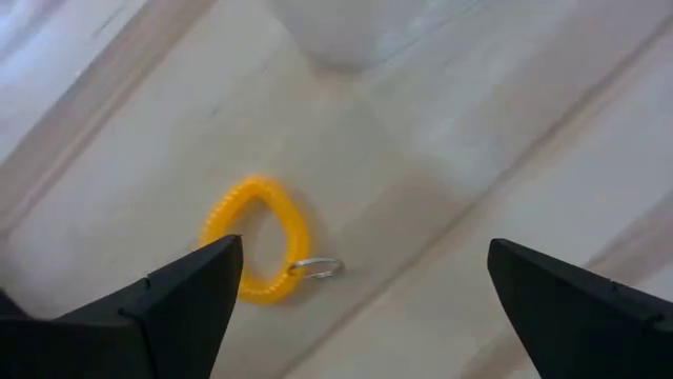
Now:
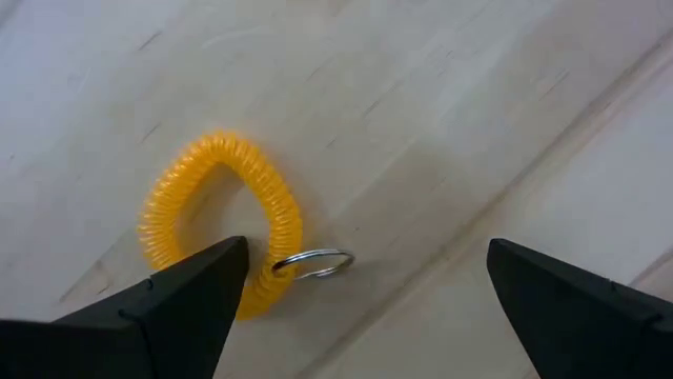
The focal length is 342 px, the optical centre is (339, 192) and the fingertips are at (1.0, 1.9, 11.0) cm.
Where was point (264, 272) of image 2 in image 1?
[281, 273]
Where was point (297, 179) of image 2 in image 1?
[308, 206]
